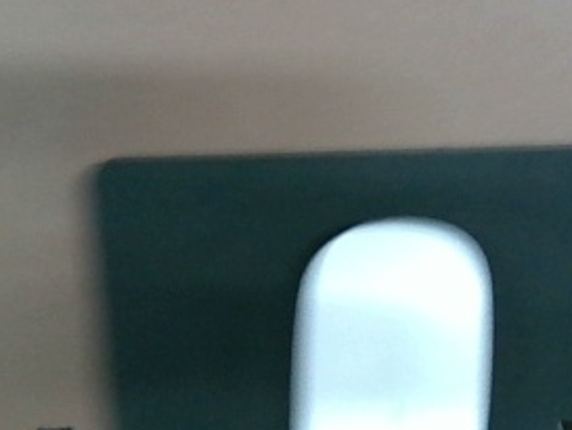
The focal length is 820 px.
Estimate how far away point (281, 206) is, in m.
0.266
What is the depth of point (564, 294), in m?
0.273
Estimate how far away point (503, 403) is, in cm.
28.0
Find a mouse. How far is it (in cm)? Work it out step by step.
Position in the image: (392, 387)
Edges: (289, 383), (488, 391)
Apparent size = sqrt((488 - 289)^2 + (391 - 383)^2) = 199 px
Actual size ≈ 6.7 cm
Depth = focal length * actual size / apparent size = 820 * 6.7 / 199 = 27.6 cm
